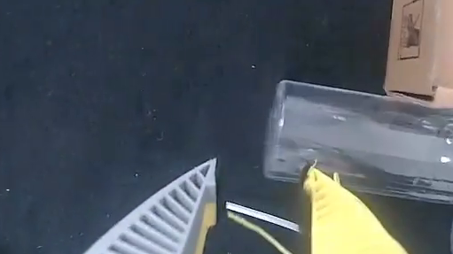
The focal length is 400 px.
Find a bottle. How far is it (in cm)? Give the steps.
Location: (390, 145)
Endpoints: (394, 195), (409, 101)
Size in the image = sqrt((409 - 394)^2 + (195 - 101)^2) = 95 px
Actual size ≈ 3.8 cm
Distance from the camera = focal length * actual size / size in the image = 400 * 3.8 / 95 = 16.0 cm
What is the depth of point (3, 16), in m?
0.183
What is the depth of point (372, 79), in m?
0.187
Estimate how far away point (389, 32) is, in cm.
18.5
